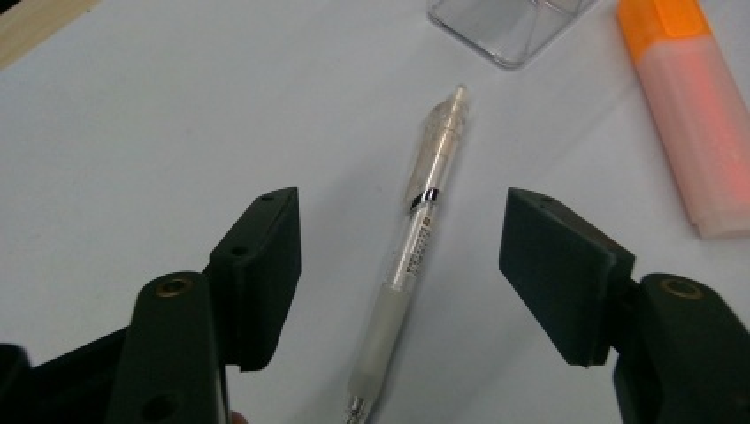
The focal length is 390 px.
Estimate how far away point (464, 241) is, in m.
0.154
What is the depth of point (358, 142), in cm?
17.8
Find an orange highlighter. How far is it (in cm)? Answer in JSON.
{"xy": [699, 110], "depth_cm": 14.2}
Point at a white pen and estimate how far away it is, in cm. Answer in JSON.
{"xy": [444, 128], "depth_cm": 16.6}
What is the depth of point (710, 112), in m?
0.142
